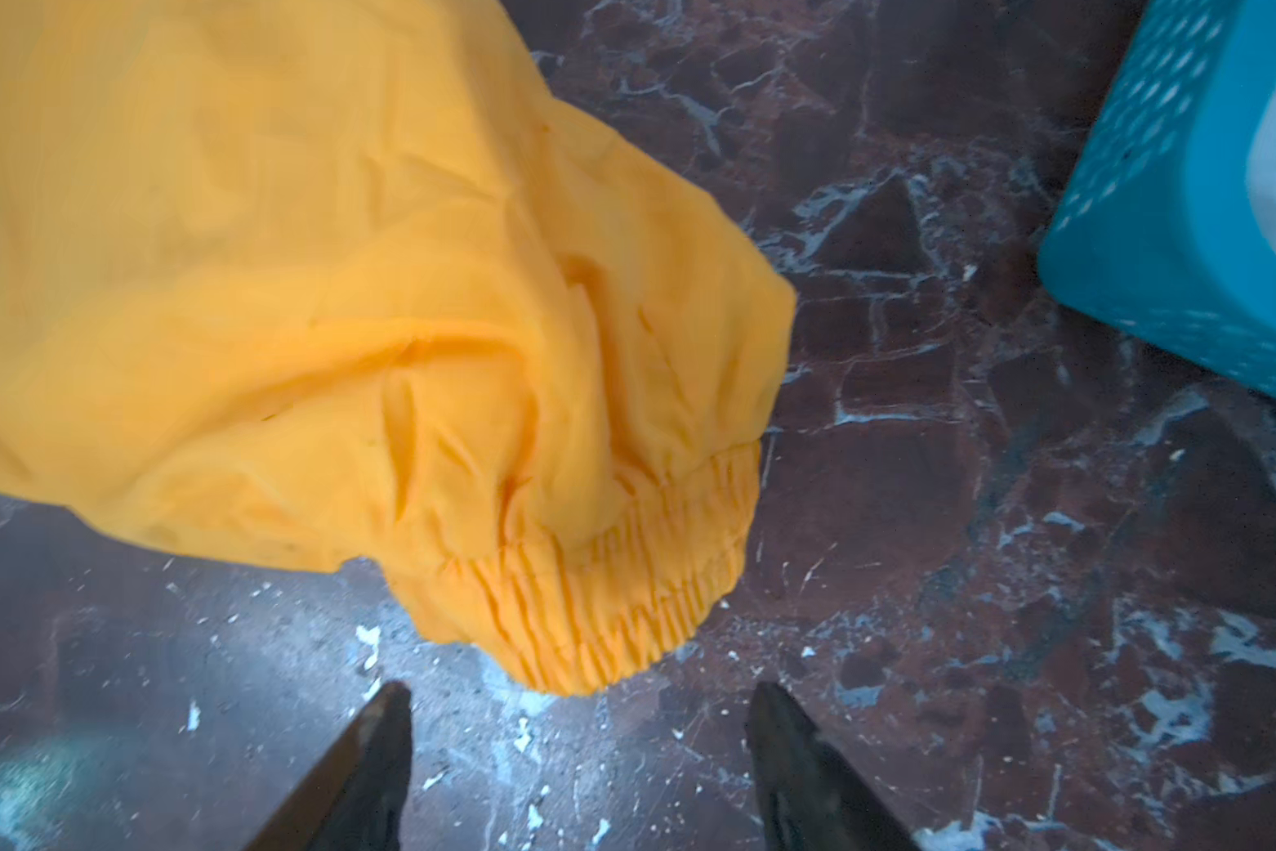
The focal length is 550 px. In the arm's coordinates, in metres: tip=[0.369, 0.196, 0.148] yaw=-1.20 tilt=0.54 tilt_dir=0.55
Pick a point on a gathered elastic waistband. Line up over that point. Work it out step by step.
Gathered elastic waistband: at (599, 585)
Spot straight below the gripper: (586, 620)
Offset right in the picture: about 0.003 m
Offset up in the picture: about 0.007 m
Picture right, in the arm's axes = (cos(yaw), sin(yaw)) = (cos(-1.20), sin(-1.20)) = (0.362, -0.932)
Picture up, in the arm's axes = (-sin(yaw), cos(yaw)) = (0.932, 0.362)
Move = offset right * picture right + offset up * picture up = 0.003 * (0.362, -0.932) + 0.007 * (0.932, 0.362) = (0.008, 0.000) m
Target = tip + move = (0.369, 0.196) + (0.008, 0.000) = (0.377, 0.196) m
Length of the move = sqrt(0.008^2 + 0.000^2) = 0.008 m
Already lined up (within 0.02 m)? 0.008 < 0.02, so yes
